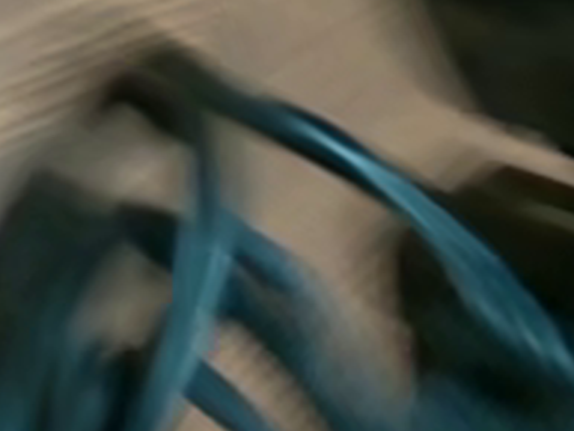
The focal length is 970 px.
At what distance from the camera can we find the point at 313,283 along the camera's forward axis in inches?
18.21

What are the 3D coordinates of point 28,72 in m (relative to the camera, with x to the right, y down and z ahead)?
(-0.115, -0.065, 0.424)

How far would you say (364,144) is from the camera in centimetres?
54.4

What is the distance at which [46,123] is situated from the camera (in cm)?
42.3

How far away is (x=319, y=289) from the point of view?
0.464 meters

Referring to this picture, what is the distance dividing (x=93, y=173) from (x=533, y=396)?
318mm

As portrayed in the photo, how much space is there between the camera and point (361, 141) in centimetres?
54.4

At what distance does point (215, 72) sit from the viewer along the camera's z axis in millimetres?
492

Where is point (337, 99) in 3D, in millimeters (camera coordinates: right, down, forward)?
(24, -62, 542)

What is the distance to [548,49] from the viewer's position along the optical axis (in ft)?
0.425

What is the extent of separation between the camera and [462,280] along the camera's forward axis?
0.502 ft

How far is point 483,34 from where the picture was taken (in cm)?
13.5

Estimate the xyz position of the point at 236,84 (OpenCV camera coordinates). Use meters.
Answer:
(-0.027, -0.066, 0.497)
